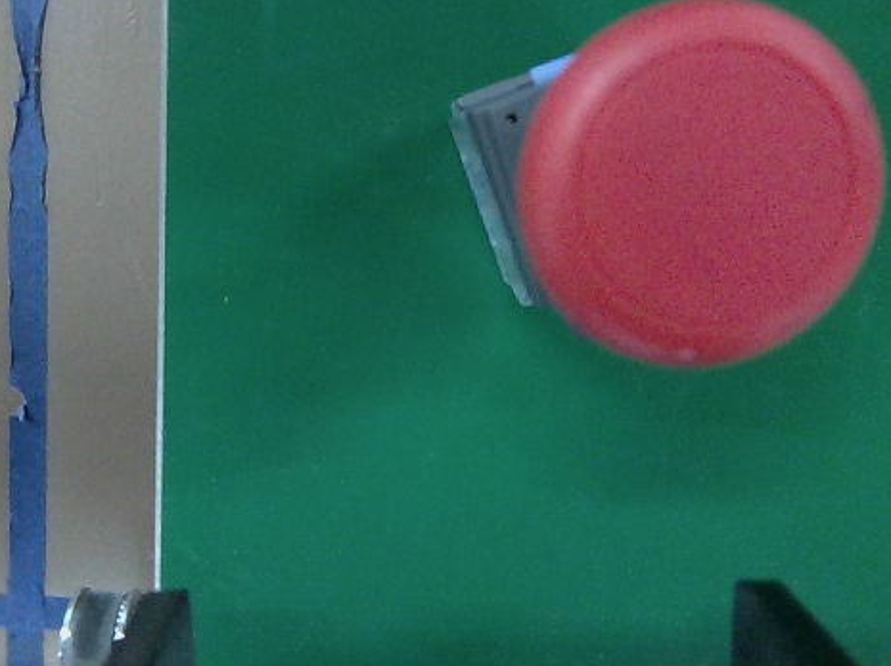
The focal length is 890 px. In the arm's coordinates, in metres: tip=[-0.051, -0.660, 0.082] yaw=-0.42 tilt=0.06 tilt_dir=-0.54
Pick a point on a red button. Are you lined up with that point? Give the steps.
Red button: at (704, 165)
Going straight down, the gripper lands at: (448, 576)
Offset right in the image: about 0.029 m
Offset up in the image: about 0.077 m
Image right, in the arm's axes = (cos(yaw), sin(yaw)) = (cos(-0.42), sin(-0.42)) = (0.913, -0.408)
Image up, in the arm's axes = (-sin(yaw), cos(yaw)) = (0.408, 0.913)
Move = offset right * image right + offset up * image up = 0.029 * (0.913, -0.408) + 0.077 * (0.408, 0.913) = (0.058, 0.058) m
New position = tip + move = (-0.051, -0.660) + (0.058, 0.058) = (0.007, -0.602) m
Distance to move = sqrt(0.058^2 + 0.058^2) = 0.082 m
Lined up (within 0.02 m)? 0.082 >= 0.02, so no
